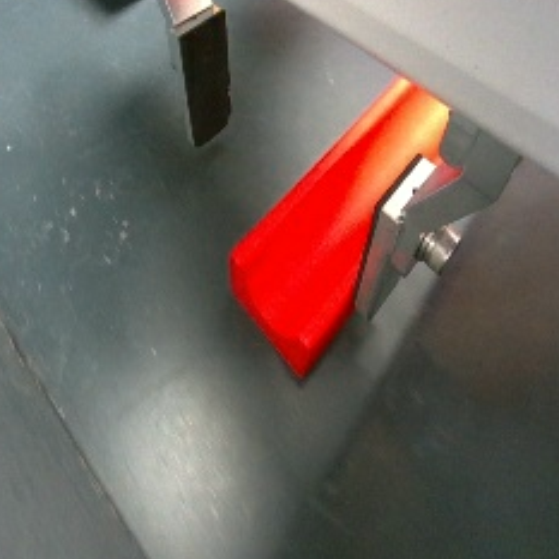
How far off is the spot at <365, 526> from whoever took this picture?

Somewhere near 9.9 cm.

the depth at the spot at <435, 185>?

The depth is 10.1 cm.

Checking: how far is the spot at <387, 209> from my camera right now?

10.6 cm or so.

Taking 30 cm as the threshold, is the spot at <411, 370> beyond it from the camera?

No.

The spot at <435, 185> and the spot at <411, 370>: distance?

Roughly 4.7 cm.

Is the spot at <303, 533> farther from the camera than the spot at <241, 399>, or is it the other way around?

The spot at <241, 399>, I'd say.

